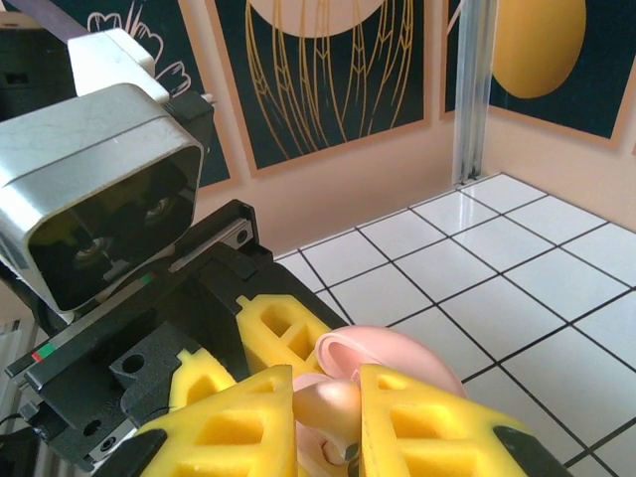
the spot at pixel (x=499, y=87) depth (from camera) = 25.6 in
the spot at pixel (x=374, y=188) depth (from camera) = 28.1 in
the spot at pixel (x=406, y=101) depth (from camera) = 25.9 in
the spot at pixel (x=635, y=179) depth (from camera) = 19.8 in
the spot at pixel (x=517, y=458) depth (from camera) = 2.1 in
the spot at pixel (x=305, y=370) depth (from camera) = 4.6 in
